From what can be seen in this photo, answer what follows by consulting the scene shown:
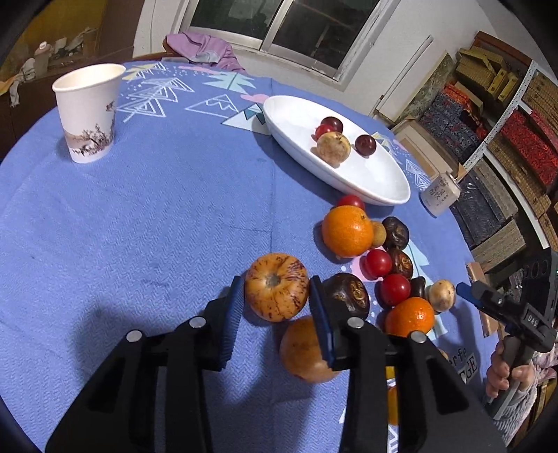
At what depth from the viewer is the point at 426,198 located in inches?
14.37

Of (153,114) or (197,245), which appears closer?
(197,245)

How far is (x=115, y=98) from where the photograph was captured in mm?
121

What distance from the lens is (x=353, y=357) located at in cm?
6.4

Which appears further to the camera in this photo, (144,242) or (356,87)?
(356,87)

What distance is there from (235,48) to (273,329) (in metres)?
1.411

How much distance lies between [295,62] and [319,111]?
1.110 m

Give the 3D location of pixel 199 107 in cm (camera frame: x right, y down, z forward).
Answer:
(-11.0, -17.7, 25.9)

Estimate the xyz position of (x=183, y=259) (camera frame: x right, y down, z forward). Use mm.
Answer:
(-62, 20, 134)

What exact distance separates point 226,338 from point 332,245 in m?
0.123

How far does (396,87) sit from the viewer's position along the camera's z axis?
1090 millimetres

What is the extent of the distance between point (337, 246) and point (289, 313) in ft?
0.265

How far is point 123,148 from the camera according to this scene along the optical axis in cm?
16.8

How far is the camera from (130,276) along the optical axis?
0.111 meters

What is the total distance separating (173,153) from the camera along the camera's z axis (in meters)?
0.188

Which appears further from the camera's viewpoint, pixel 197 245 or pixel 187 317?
pixel 197 245

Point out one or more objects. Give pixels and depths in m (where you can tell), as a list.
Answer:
- orange-brown speckled fruit (277, 289): 0.110 m
- paper cup (89, 112)

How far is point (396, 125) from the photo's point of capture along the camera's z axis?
1.288 metres
